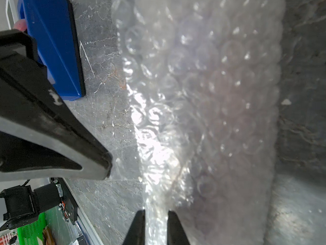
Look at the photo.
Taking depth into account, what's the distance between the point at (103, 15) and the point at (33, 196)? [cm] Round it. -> 45 centimeters
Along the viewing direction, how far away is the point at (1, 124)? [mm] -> 78 millimeters
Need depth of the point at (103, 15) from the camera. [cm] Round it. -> 22 centimeters
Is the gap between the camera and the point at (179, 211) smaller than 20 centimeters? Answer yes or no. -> yes
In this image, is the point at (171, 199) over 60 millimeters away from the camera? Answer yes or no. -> yes
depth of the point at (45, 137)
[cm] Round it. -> 9 centimeters
